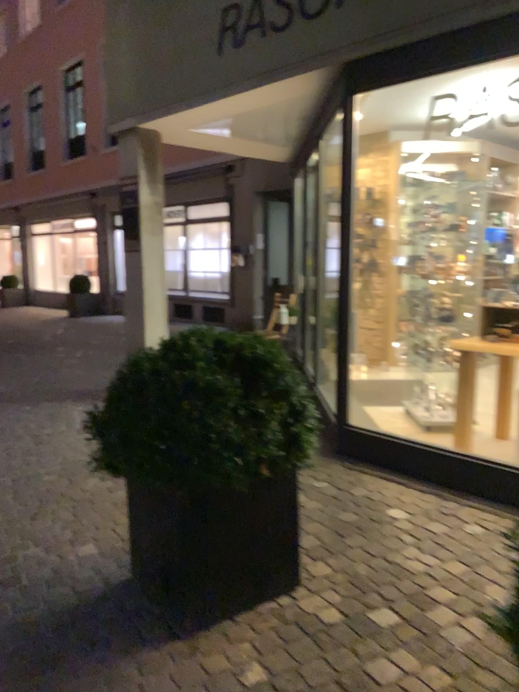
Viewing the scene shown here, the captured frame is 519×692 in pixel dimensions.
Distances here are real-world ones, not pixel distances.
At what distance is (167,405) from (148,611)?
2.66 ft

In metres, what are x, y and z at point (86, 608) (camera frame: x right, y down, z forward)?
(-0.63, 0.99, 2.14)

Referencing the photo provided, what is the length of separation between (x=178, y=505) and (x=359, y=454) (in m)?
1.96

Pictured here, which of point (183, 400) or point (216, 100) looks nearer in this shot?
point (183, 400)

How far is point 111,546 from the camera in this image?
261cm

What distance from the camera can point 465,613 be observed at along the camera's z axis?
2070mm

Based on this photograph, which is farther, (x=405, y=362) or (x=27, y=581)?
(x=405, y=362)

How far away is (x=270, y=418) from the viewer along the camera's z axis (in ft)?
6.35

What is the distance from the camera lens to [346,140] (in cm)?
349

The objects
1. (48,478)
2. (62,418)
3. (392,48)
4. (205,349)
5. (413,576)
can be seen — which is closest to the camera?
(205,349)

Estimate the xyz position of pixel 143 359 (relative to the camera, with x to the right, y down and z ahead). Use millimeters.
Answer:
(-405, 74, 2047)

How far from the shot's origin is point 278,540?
2.18m

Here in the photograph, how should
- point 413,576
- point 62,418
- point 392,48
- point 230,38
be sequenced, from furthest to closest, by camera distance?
1. point 62,418
2. point 230,38
3. point 392,48
4. point 413,576

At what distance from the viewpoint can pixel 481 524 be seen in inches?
107

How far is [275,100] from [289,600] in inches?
130

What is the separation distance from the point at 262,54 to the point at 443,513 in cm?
301

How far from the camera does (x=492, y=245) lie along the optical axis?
12.8ft

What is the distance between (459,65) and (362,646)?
2.71m

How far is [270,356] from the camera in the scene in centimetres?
211

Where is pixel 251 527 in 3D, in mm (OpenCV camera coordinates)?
(-25, 679, 2092)

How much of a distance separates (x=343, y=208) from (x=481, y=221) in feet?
3.55

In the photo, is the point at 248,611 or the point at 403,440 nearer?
the point at 248,611

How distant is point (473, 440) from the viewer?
3697 millimetres
